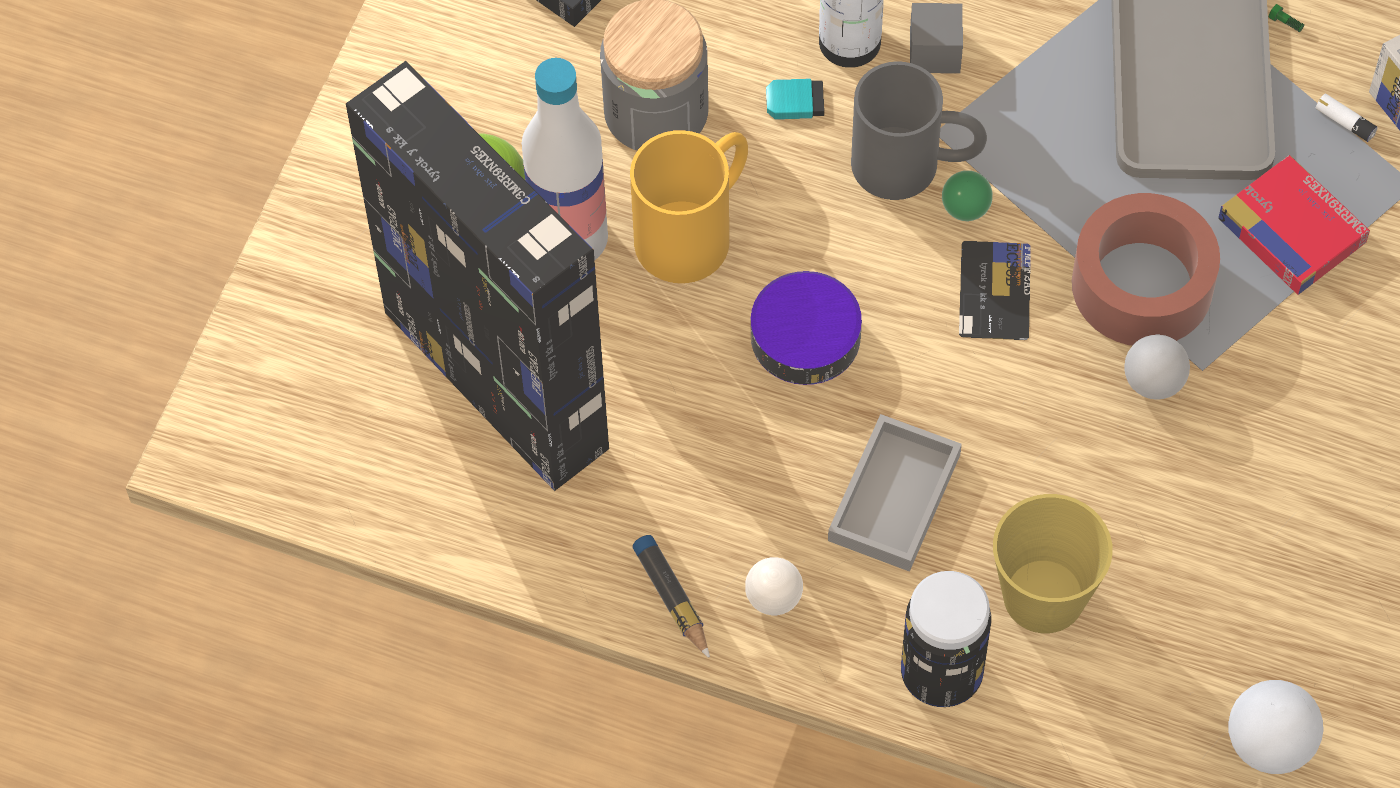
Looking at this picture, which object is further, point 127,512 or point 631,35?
point 127,512

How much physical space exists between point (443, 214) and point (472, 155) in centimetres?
4.6

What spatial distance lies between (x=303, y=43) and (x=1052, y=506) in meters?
1.32

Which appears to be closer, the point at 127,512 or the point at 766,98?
the point at 766,98

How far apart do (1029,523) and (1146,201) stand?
297mm

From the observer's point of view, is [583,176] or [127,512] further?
[127,512]

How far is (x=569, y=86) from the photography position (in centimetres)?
254.1

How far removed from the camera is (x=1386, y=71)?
2757 millimetres

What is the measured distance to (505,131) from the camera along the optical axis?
2.79m

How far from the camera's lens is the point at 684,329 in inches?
106.66

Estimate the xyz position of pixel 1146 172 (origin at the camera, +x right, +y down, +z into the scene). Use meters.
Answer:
(0.352, -0.175, 2.759)

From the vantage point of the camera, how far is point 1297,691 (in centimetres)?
249.7

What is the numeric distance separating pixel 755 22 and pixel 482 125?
23.9 cm

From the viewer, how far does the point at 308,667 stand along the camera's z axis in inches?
129.24

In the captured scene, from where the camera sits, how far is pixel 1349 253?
2.73 meters

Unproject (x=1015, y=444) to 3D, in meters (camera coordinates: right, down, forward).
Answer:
(0.240, 0.038, 2.659)

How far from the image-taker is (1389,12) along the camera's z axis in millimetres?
2838
